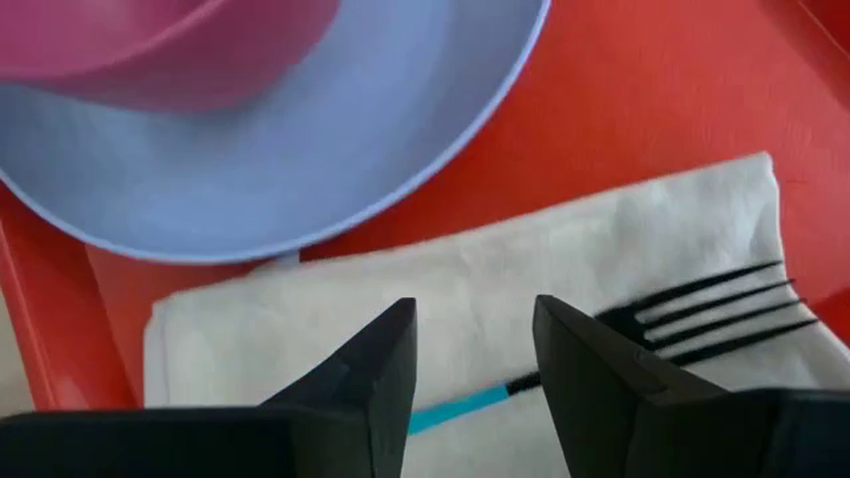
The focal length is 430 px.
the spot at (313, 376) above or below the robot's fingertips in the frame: below
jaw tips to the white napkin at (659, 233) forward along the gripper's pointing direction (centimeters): 5.0
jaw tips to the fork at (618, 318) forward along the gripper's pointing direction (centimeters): 3.8
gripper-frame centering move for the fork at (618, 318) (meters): 0.056 to the right / 0.025 down
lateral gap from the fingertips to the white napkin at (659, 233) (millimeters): 72 to the right
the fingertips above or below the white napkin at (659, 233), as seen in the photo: below
